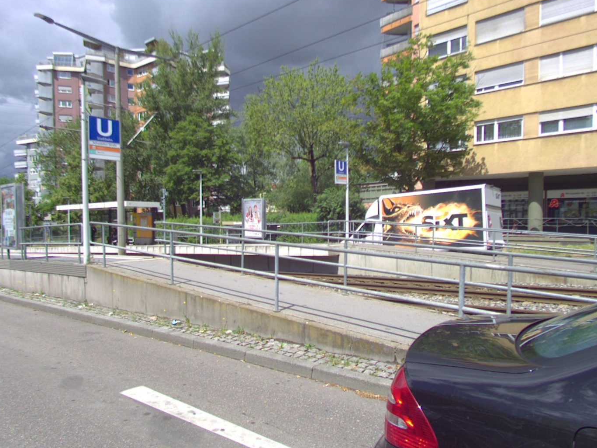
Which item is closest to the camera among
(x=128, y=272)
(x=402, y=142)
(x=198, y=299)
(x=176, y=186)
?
(x=198, y=299)

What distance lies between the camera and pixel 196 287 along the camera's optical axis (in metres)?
7.08

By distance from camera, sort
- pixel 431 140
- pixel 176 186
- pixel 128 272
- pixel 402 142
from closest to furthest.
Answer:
pixel 128 272, pixel 431 140, pixel 402 142, pixel 176 186

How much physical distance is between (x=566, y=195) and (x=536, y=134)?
4785 millimetres

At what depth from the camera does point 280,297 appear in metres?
6.63

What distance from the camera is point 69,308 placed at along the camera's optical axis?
850cm

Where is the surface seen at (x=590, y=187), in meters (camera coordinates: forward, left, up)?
(25.52, -16.22, 1.95)

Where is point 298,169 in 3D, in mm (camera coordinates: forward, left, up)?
(47376, 61, 5746)

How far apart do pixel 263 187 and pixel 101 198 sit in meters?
22.7

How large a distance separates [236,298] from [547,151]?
22.3 metres

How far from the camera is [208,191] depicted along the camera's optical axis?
51.6m

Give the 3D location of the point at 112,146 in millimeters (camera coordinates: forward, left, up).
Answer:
(9649, 4225, 1704)

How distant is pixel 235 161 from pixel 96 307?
145ft

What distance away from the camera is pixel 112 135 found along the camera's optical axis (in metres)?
9.63

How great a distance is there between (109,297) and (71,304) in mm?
1450

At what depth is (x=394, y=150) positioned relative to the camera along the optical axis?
24.5 meters

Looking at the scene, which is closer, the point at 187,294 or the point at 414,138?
the point at 187,294

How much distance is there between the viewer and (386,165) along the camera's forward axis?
83.8 ft

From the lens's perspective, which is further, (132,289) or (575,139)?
(575,139)

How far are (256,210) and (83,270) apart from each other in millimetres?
12460

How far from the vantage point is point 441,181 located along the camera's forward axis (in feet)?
96.1

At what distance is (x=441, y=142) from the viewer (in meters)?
24.6
